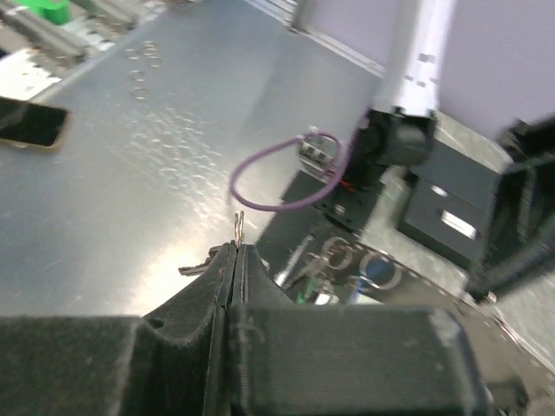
How far back from the surface at (482, 260) is the surface at (100, 237) along the optical axis (inches)? Use a full sentence.
=> The surface at (100, 237) is more remote from the camera than the surface at (482, 260) by 9.1 inches.
Where along the depth axis is the surface at (31, 282), counting from the camera (inches)? Use a full sentence.
=> Measured from the camera, the surface at (31, 282) is 16.1 inches away.
Can you tell me whether the surface at (472, 189) or the surface at (25, 110) is closer to the camera? Use a full sentence.
=> Comparing the surface at (472, 189) with the surface at (25, 110), the nearer to the camera is the surface at (25, 110).
Quick one: depth of the surface at (184, 68) (inches)? Use a full sentence.
=> In this image, the depth of the surface at (184, 68) is roughly 24.9 inches.
Judging from the image, how far is the surface at (122, 236) from the surface at (25, 110) (inches)? Use a full sentence.
=> Measured in 3D, the distance from the surface at (122, 236) to the surface at (25, 110) is 9.2 inches.
Checking: how far is the surface at (122, 236) from my camera right now (inches)? Use a full sentence.
=> The picture puts the surface at (122, 236) at a depth of 18.1 inches.
Judging from the image, how far is the surface at (482, 260) from the surface at (472, 189) (inches)? Use a full sentence.
=> The vector from the surface at (482, 260) to the surface at (472, 189) has a length of 18.0 inches.
